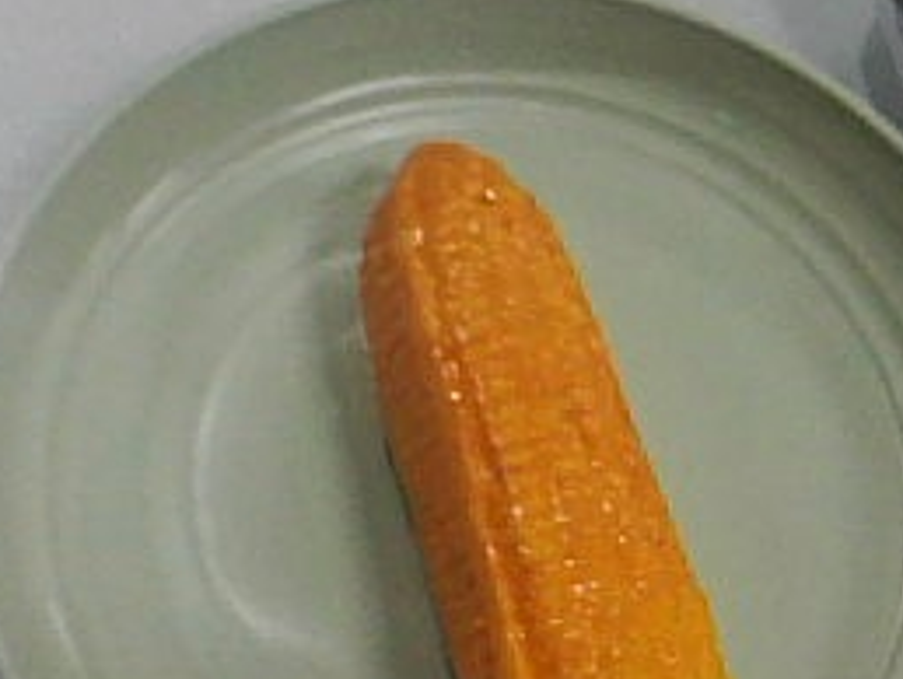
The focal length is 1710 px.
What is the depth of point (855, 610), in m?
0.32
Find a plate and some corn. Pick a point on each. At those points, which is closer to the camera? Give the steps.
Plate: at (194, 575), depth ≈ 30.5 cm
Corn: at (575, 621), depth ≈ 27.1 cm
Compare the depths: 27.1 < 30.5
Closer to the camera: corn
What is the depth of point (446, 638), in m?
0.29
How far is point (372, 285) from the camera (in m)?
0.31
